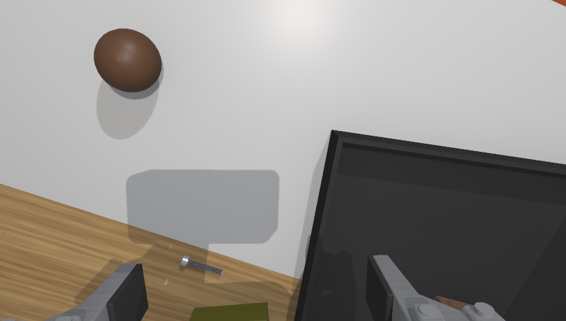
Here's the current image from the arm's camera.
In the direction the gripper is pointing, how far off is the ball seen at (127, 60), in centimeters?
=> 7.7 centimeters
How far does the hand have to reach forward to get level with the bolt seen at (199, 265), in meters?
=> 0.110 meters
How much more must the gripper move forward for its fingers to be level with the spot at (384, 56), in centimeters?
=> 11.4 centimeters
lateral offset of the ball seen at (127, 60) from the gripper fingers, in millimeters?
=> 73 millimeters left
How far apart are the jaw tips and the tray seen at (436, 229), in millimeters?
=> 178 millimeters
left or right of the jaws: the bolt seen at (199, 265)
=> left
